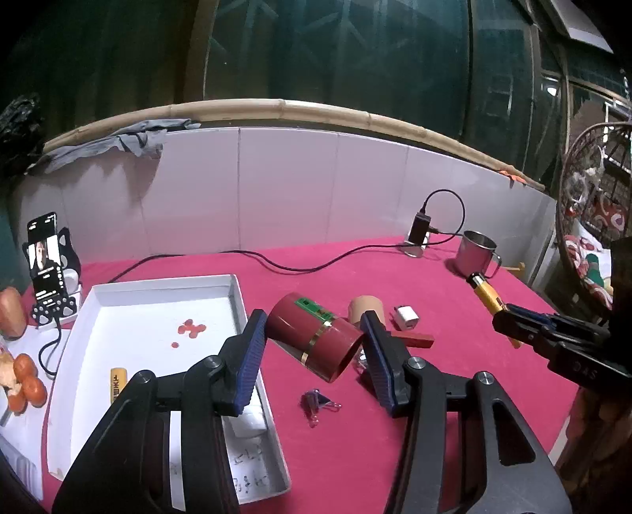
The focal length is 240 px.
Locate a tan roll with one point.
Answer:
(366, 310)

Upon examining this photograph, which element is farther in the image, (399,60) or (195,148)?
(399,60)

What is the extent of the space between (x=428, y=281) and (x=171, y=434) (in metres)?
0.501

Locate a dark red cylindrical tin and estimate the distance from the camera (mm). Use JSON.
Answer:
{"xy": [316, 338], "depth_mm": 100}

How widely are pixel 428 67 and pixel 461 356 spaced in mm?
890

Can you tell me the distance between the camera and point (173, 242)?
43.3 centimetres

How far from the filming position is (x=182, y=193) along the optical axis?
15.55 inches

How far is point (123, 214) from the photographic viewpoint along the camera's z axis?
36.0 centimetres

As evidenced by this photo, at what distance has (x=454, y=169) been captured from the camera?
61.3 centimetres

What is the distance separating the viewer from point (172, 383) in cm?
6.7

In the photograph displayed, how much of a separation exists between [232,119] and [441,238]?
64.0 cm

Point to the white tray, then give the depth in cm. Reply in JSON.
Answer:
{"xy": [166, 283], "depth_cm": 32.3}

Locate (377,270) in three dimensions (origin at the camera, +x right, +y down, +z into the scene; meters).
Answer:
(0.131, 0.022, 0.487)

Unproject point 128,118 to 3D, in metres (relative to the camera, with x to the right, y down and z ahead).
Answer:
(-0.342, -0.262, 0.297)

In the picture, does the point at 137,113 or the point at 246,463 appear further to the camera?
the point at 137,113

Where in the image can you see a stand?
(70,259)

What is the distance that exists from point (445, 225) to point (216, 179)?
686 mm

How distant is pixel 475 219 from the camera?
2.537ft

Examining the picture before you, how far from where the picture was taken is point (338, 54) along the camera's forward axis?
51.1 cm

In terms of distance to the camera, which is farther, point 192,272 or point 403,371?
point 192,272

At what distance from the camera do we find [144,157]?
33.2 cm
